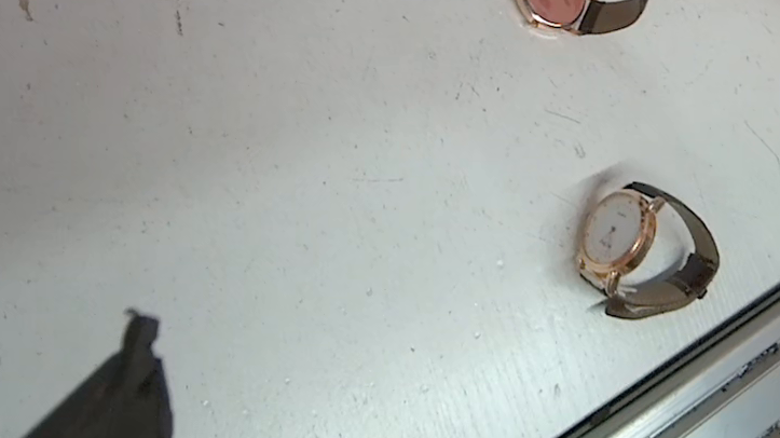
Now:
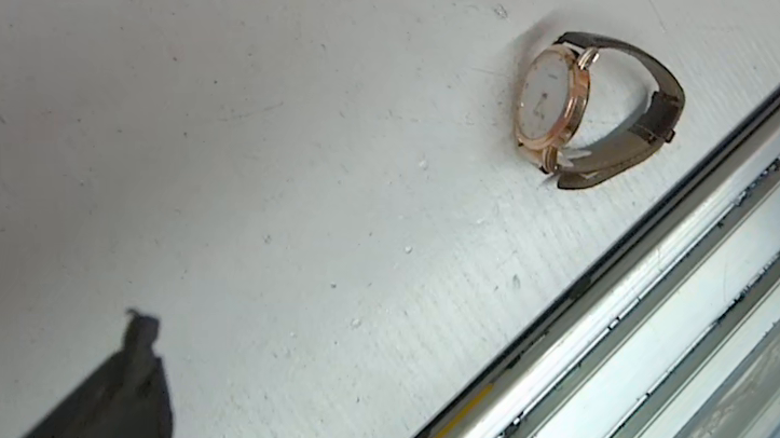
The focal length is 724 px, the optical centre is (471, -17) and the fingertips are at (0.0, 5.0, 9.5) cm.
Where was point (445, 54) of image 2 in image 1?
[532, 174]
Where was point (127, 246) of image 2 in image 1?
[260, 266]
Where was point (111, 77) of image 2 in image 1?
[279, 119]
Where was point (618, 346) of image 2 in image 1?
out of view
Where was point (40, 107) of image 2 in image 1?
[221, 128]
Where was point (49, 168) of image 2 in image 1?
[216, 182]
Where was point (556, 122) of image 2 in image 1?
[622, 254]
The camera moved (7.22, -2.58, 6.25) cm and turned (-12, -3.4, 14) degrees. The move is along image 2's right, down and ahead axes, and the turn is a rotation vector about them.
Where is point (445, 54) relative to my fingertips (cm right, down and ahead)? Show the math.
Same point in image 1: (532, 174)
Lens distortion: small
Corrected for the turn = (532, 174) rotated by (12, 3.4, -14) degrees = (598, -4)
Parallax in x = 598 − 445 = 153 px
Pixels from centre = 598 − 471 = 127 px
Depth = (focal length × move right − pixels from centre × move ahead) / parallax = (724 × 7.22 − 127 × 6.25) / 153 = (5227.28 − 793.75) / 153 = 4433.53 / 153 = 29.0 cm
Right of the camera = (x − centre x) × depth / focal length = (445 − 471) × 29.0 / 724 = -1.0 cm
Down from the camera = (y − centre y) × depth / focal length = (54 − (-17)) × 29.0 / 724 = 2.8 cm
From the fingertips = (right, down, depth) − fingertips = (-1.0, 2.8, 29.0) − (0.0, 5.0, 9.5) = (-1.0, -2.2, 19.5) cm
Is that point where the fingertips would close? no
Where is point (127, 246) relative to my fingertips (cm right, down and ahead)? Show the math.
Same point in image 1: (260, 266)
Lens distortion: small
Corrected for the turn = (260, 266) rotated by (12, 3.4, -14) degrees = (368, 135)
Parallax in x = 368 − 127 = 241 px
Pixels from centre = 368 − 471 = -103 px
Depth = (focal length × move right − pixels from centre × move ahead) / parallax = (724 × 7.22 − (-103) × 6.25) / 241 = (5227.28 − (-643.75)) / 241 = 5871.03 / 241 = 24.4 cm
Right of the camera ≈ -11.6 cm
Down from the camera ≈ 8.3 cm
From the fingertips = (right, down, depth) − fingertips = (-11.6, 8.3, 24.4) − (0.0, 5.0, 9.5) = (-11.6, 3.3, 14.9) cm
Is that point where the fingertips would close? no
